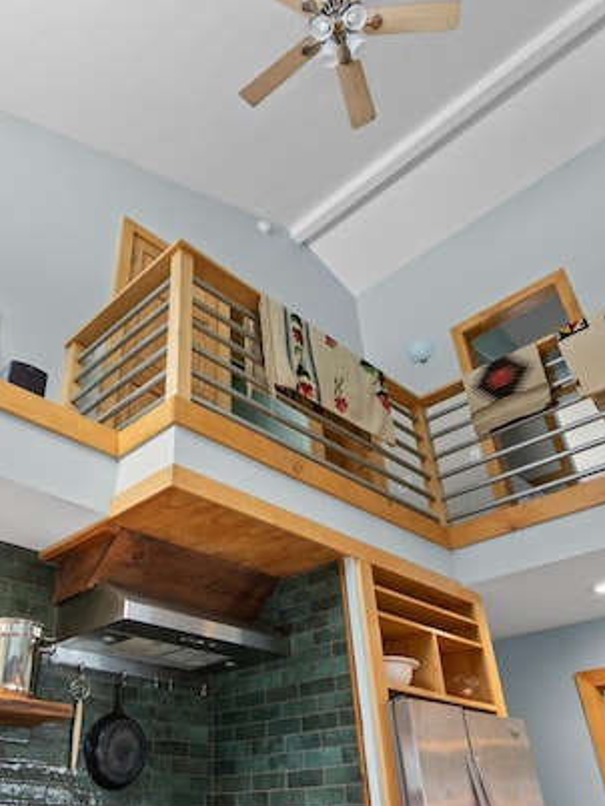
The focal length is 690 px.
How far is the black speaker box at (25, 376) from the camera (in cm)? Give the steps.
Endpoints: (8, 368), (47, 385)
Actual span ≈ 21.3 cm
Span in the image = √((47 - 8)² + (385 - 368)²) = 43 px
Depth = focal length · actual span / span in the image = 690 · 21.3 / 43 = 341.8 cm
